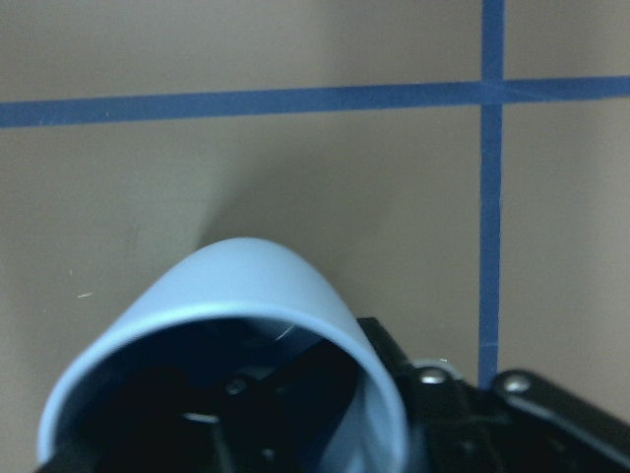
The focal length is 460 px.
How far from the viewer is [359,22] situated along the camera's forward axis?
18.6cm

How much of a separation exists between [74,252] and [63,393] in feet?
0.317

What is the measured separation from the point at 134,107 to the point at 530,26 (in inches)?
6.56

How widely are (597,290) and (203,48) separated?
0.208 meters

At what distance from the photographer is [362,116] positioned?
193 mm

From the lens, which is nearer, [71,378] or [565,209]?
[71,378]

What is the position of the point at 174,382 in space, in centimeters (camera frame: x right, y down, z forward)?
(-3.7, 3.6, 11.3)

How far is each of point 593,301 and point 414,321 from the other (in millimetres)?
88

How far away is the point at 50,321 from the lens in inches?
7.78

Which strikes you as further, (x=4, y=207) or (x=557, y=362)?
(x=557, y=362)

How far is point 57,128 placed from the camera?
0.182 meters

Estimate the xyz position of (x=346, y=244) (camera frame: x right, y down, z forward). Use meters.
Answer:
(0.010, 0.004, 0.203)

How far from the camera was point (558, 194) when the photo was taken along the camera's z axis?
208 millimetres

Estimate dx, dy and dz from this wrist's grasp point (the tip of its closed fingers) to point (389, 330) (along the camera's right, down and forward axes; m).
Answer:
(0.019, 0.006, 0.054)

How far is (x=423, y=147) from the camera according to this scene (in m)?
0.198

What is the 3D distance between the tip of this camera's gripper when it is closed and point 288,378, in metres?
0.042

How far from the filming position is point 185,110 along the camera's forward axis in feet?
0.610

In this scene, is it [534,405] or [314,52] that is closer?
[534,405]

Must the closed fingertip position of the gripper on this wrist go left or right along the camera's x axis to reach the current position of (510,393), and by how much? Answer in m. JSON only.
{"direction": "right", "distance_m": 0.032}

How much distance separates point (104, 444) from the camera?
91 mm

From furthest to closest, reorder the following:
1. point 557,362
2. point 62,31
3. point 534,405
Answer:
point 557,362
point 62,31
point 534,405

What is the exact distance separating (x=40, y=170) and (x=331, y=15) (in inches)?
5.22

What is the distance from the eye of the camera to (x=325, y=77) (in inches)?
7.44

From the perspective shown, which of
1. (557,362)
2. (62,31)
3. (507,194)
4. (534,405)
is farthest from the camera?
(557,362)

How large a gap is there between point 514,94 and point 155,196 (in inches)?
6.25

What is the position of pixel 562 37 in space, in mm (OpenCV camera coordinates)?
(102, -84, 195)

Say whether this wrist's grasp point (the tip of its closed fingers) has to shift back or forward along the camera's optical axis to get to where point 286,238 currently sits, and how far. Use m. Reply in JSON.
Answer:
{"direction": "forward", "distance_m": 0.040}
